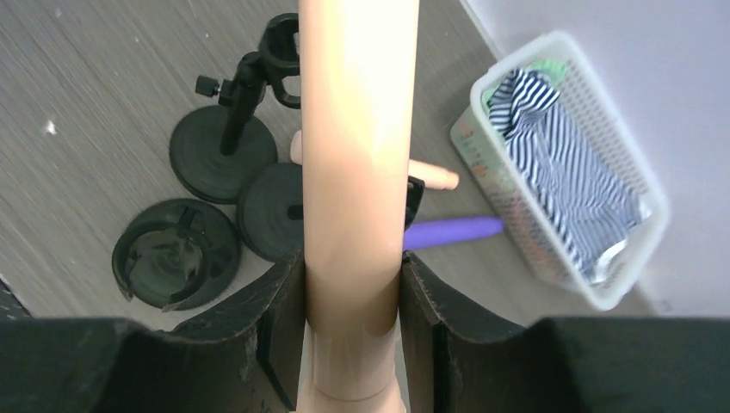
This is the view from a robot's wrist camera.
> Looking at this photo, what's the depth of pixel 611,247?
Estimated at 54.2 cm.
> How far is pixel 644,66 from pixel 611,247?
approx 26.2 cm
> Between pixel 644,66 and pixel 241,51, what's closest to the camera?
Pixel 241,51 is in front.
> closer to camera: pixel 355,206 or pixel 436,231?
Pixel 355,206, I think.
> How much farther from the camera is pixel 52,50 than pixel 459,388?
Looks like 30.7 cm.
